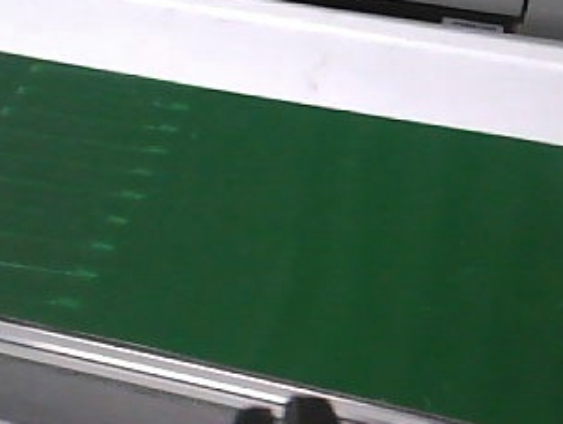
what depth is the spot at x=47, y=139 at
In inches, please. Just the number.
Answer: 15.5
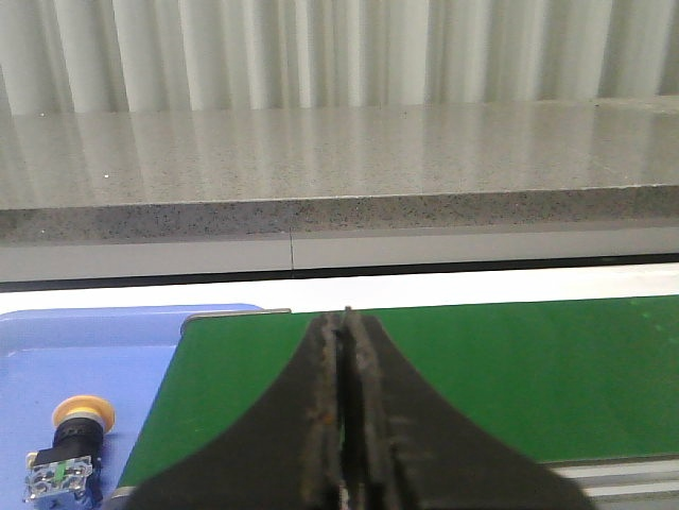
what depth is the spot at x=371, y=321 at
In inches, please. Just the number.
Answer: 4.2
